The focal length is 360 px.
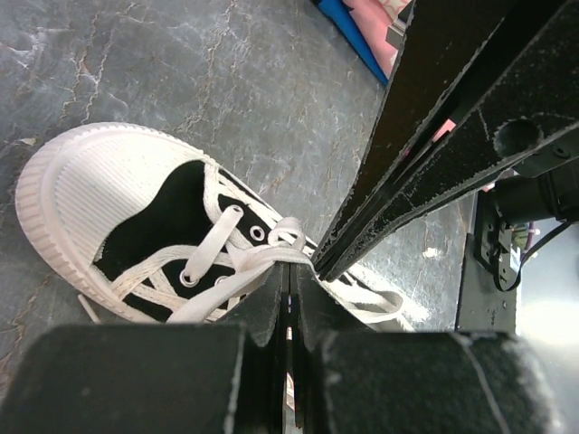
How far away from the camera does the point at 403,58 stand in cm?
8.3

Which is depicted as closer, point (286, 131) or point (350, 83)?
point (286, 131)

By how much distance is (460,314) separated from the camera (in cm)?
37.1

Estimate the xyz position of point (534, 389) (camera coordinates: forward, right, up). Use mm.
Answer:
(31, 21, -15)

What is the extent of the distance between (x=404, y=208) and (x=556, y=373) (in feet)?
1.762

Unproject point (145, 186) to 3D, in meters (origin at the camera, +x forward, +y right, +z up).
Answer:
(0.167, -0.071, 0.015)

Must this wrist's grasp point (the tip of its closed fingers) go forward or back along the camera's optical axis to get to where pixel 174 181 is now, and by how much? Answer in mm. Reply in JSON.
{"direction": "forward", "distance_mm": 27}

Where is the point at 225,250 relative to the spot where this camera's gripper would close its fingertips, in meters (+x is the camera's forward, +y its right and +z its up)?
(0.020, -0.031, 0.003)

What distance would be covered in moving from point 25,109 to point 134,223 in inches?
3.45

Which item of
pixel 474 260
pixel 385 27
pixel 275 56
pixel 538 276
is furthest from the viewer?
pixel 538 276

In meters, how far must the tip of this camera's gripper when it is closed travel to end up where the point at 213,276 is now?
0.037

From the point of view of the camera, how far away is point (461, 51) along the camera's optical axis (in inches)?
2.97

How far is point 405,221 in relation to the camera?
0.108m

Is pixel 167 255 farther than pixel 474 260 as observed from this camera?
No

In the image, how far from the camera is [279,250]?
13.9 centimetres

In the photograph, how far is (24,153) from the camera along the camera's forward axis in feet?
0.568

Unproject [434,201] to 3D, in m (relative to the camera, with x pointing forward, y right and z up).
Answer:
(0.096, 0.038, 0.005)

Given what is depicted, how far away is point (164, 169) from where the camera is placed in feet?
0.572

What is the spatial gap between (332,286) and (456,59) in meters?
0.110

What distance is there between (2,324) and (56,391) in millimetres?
167

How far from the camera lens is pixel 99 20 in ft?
0.690

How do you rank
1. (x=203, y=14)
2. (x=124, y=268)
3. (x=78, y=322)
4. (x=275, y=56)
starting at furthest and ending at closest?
(x=275, y=56) → (x=203, y=14) → (x=78, y=322) → (x=124, y=268)

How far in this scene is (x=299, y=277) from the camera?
0.382ft

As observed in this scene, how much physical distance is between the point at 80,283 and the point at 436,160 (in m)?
0.150

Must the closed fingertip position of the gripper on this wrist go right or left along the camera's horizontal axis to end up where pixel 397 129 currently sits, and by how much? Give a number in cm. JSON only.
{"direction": "right", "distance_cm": 2.9}

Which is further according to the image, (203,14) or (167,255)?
(203,14)

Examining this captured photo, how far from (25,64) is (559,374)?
652 mm
